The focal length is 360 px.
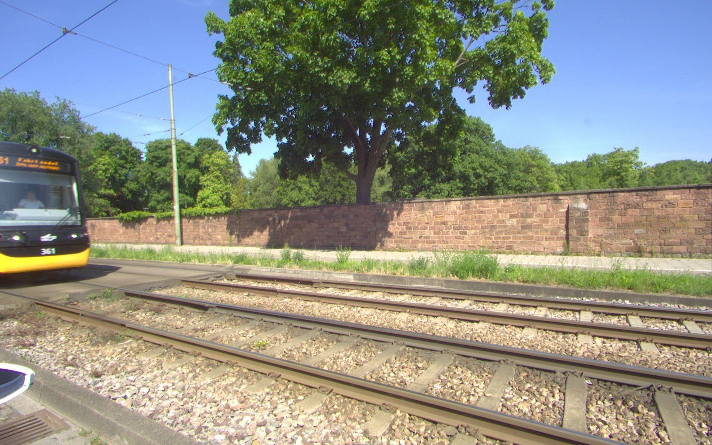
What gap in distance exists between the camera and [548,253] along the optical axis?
40.3 ft

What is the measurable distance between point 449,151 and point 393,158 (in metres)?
3.66

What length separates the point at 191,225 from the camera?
75.4ft

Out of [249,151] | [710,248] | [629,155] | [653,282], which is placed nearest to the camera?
[653,282]

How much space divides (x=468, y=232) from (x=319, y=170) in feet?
27.1

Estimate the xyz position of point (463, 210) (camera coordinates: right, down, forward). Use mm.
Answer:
(4091, -687, 13890)

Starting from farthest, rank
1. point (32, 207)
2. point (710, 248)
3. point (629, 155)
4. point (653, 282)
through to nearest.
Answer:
point (629, 155)
point (32, 207)
point (710, 248)
point (653, 282)

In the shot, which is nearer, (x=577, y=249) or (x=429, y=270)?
(x=429, y=270)

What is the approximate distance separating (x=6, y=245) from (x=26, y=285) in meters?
1.32

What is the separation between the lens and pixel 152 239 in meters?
25.4

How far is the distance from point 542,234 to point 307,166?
1110cm

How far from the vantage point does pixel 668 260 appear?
1036cm

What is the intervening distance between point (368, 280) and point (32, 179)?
31.9ft

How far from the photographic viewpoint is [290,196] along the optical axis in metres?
74.6

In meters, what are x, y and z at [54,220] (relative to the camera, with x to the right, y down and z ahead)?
(-8.54, -0.25, 10.30)

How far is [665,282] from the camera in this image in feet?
21.5

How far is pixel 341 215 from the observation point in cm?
1678

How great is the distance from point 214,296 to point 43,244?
19.6 ft

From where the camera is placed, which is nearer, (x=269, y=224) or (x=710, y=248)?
(x=710, y=248)

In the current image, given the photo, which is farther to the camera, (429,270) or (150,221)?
(150,221)

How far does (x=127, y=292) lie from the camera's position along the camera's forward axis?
26.7ft

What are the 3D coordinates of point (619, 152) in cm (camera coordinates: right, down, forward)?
(4401, -1239, 6093)

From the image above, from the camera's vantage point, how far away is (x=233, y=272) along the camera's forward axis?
35.4 ft
